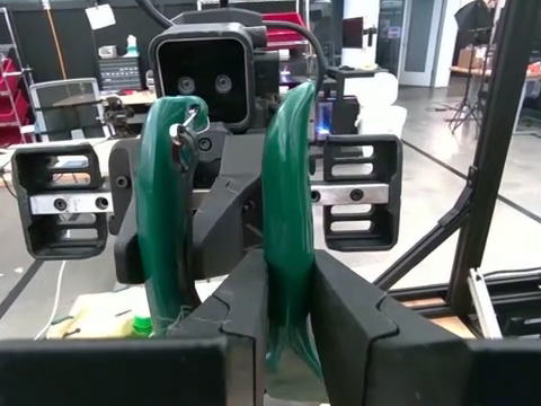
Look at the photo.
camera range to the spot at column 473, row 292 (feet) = 2.1
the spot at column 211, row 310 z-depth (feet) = 0.2
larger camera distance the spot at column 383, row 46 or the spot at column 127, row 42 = spot at column 383, row 46
